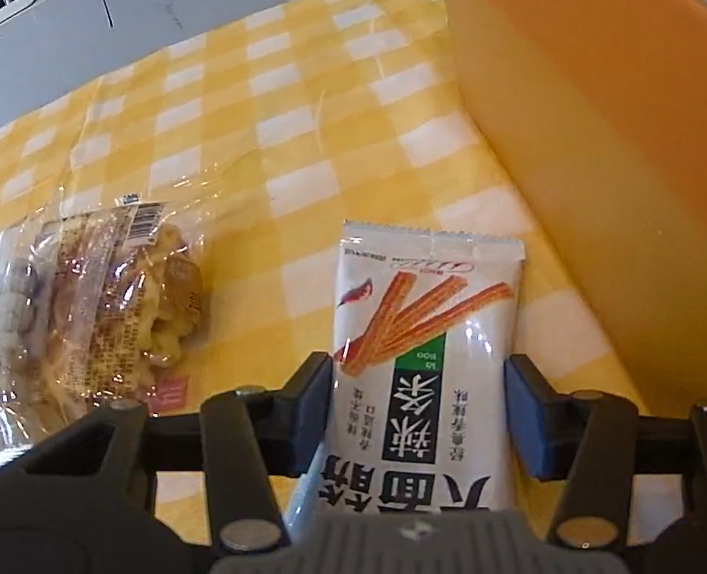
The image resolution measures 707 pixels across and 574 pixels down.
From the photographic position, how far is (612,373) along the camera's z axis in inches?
6.11

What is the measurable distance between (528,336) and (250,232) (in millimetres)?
123

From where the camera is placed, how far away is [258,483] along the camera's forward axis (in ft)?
0.234

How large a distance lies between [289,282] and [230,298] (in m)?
0.024

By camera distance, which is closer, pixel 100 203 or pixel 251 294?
pixel 251 294

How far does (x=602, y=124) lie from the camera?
11.7 cm

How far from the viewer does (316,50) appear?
0.332 m

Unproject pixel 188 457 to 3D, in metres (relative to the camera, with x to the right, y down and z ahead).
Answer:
(-0.028, 0.028, 0.090)

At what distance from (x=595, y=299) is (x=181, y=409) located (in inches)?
5.47

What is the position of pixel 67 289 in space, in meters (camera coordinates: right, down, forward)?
(-0.107, 0.003, 0.198)

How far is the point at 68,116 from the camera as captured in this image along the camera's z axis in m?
0.380

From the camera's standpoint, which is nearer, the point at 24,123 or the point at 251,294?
the point at 251,294

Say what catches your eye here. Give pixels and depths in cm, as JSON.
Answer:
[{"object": "white spicy-stick packet", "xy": [425, 321], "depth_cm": 14.4}, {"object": "orange box", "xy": [659, 207], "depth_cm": 10.4}]

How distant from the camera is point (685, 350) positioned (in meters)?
0.112

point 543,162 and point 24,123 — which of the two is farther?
point 24,123

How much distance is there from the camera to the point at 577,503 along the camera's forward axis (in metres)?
0.062

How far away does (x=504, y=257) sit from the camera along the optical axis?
166 millimetres

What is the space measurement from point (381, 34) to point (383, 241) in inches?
8.37
